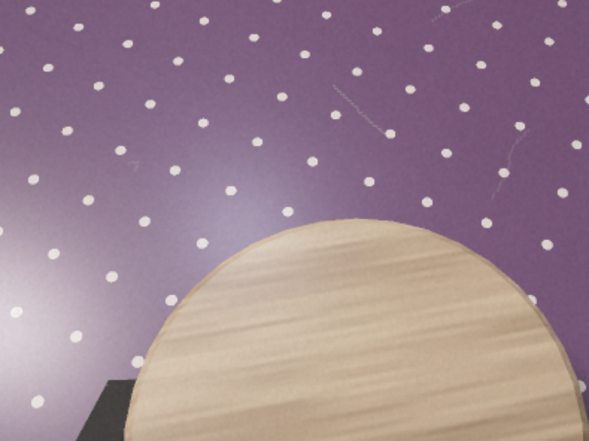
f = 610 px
distance from camera to the cylinder at (357,435)?
1) 14.1 centimetres
2) 7.8 centimetres
3) 4.4 centimetres
4) 25.3 centimetres
2)
Where along the depth axis is the surface at (63,21), counting from the camera?
1) 15.3 centimetres
2) 32.7 centimetres
1)
camera to the surface at (157,119) distance pls
1) 21.9 centimetres
2) 8.8 centimetres
3) 5.6 centimetres
4) 13.9 centimetres
4)
How much is the distance from the surface at (157,119) to the cylinder at (357,435)?
1) 15.3 centimetres
2) 8.7 centimetres
2)
The surface at (167,91) and the surface at (580,246): which one is nearer to the camera?
1) the surface at (167,91)
2) the surface at (580,246)
2)
Q: distance between the surface at (160,279) and the surface at (559,109)?
1) 4.5 centimetres
2) 9.4 centimetres
2)
